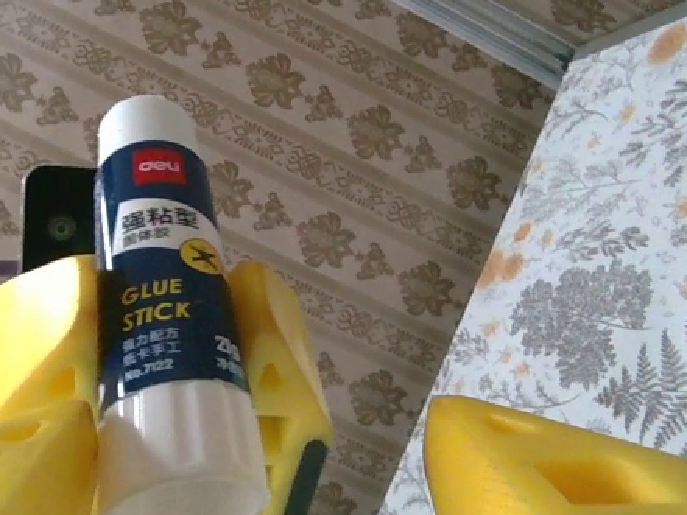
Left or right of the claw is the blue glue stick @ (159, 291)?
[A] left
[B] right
[A] left
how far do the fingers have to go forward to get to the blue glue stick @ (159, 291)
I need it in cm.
1.4 cm
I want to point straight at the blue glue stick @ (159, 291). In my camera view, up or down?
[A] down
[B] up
[B] up
